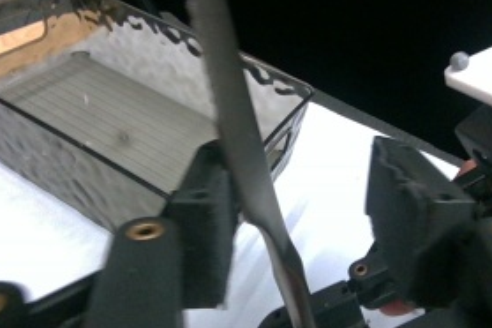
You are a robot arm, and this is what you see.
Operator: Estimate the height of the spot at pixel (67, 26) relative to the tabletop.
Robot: 0.036 m
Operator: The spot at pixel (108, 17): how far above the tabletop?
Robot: 0.057 m
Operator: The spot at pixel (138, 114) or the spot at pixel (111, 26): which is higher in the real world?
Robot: the spot at pixel (111, 26)
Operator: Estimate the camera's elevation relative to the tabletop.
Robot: 0.239 m
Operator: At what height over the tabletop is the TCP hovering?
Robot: 0.157 m
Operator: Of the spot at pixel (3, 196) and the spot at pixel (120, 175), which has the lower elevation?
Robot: the spot at pixel (3, 196)
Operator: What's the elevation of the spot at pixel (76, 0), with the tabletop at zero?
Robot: 0.061 m
